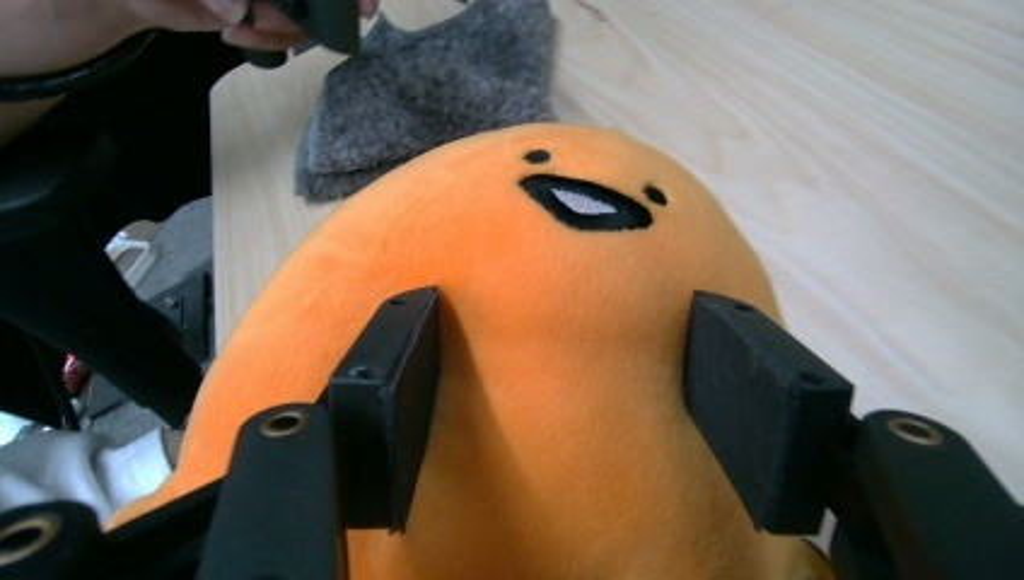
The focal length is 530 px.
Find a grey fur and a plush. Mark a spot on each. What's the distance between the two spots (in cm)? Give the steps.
Grey fur: pixel (438, 83), depth ~ 25.2 cm
Plush: pixel (566, 235), depth ~ 10.8 cm
Offset across the image ~ 10.0 cm
Depth offset = 25.2 - 10.8 = 14.4 cm
Distance = sqrt(offset across the image**2 + depth offset**2) = sqrt(10.0**2 + 14.4**2) = 17.5 cm
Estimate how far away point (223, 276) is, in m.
0.278
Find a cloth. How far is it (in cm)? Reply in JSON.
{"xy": [59, 465], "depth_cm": 30.6}
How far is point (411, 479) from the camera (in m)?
0.079
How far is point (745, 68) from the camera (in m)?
0.254
